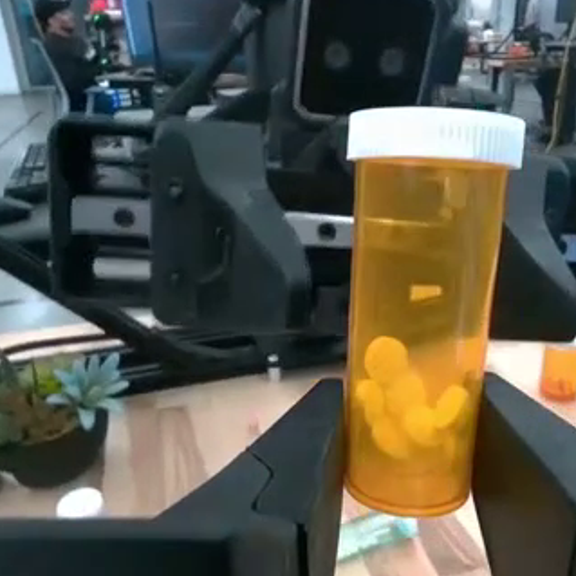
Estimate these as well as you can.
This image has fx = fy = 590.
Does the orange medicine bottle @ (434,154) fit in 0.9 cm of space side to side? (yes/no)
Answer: No
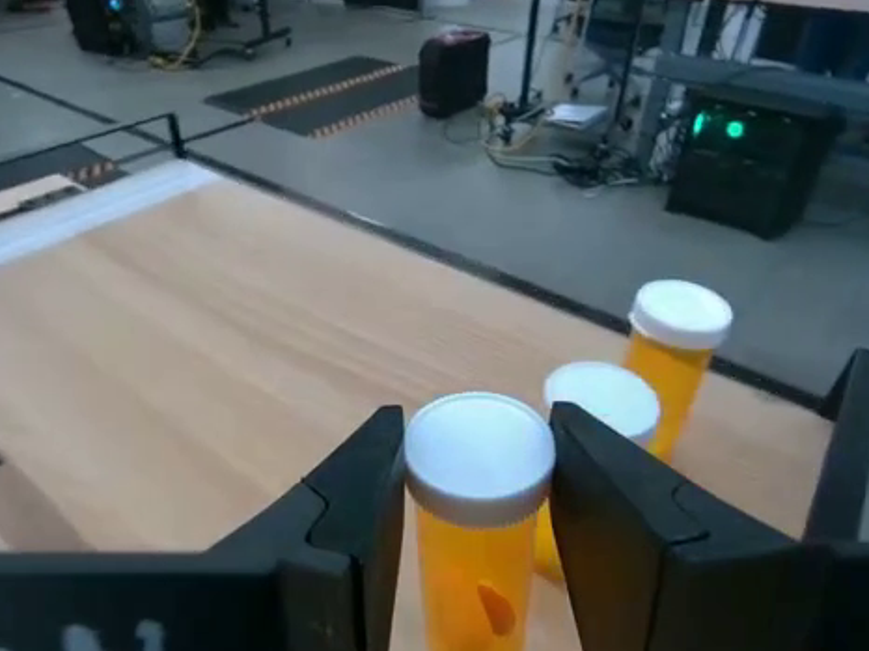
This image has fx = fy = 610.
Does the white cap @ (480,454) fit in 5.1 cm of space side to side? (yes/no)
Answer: Yes
